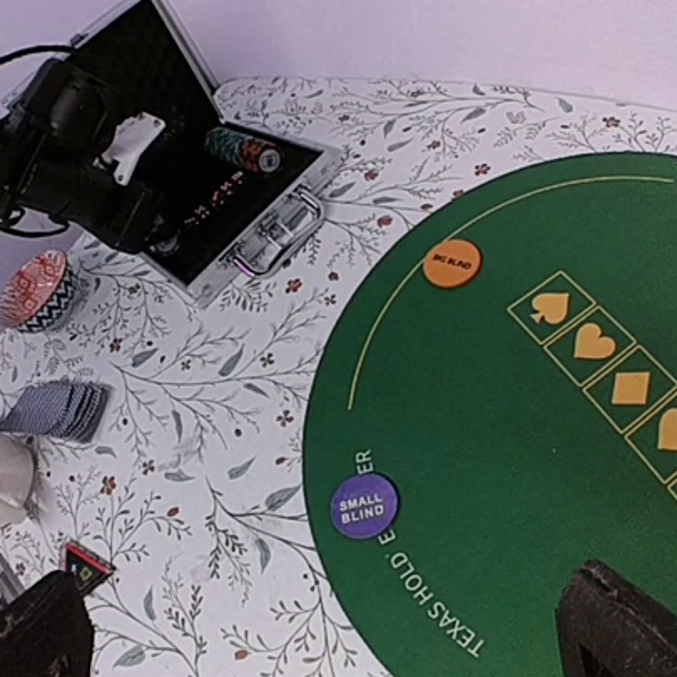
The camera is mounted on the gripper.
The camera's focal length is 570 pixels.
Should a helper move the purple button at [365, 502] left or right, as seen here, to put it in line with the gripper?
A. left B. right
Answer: A
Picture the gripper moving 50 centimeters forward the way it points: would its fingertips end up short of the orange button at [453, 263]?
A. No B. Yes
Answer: A
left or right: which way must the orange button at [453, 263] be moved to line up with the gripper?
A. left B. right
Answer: A
